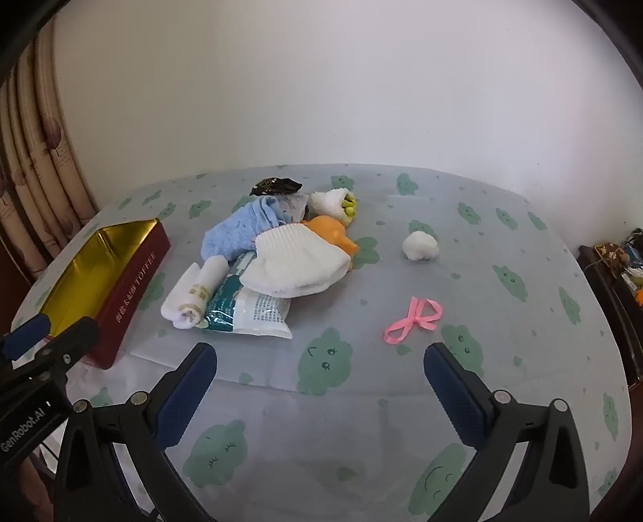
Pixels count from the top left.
When you look at this photo, can you tell me which of the two, the spot at <302, 431> or the white ball near <421, 246>, is positioned farther away from the camera that took it?
A: the spot at <302, 431>
B: the white ball near <421, 246>
B: the white ball near <421, 246>
How far into the scene is the pink ribbon near <414, 319>, counting from the camera?
A: 7.9 cm
B: 37.5 cm
C: 22.3 cm
D: 13.3 cm
C: 22.3 cm
Give the 3D distance separating the pink ribbon near <414, 319> and the white ball near <421, 246>.
A: 8.8 cm
B: 14.8 cm
C: 5.2 cm
D: 3.1 cm
A: 8.8 cm
